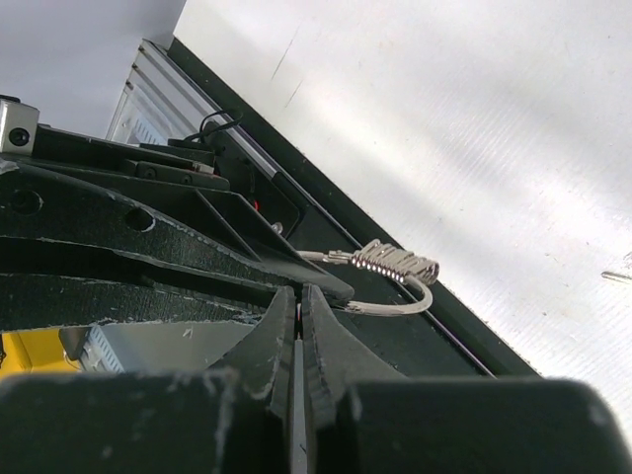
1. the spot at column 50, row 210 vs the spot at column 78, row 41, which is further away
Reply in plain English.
Farther: the spot at column 78, row 41
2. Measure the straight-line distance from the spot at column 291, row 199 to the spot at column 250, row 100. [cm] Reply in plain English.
Best guess: 13.9cm.
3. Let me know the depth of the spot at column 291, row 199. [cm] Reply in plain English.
It's about 49.5cm away.
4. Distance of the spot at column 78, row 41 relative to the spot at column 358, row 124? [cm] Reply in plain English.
Around 43.2cm.
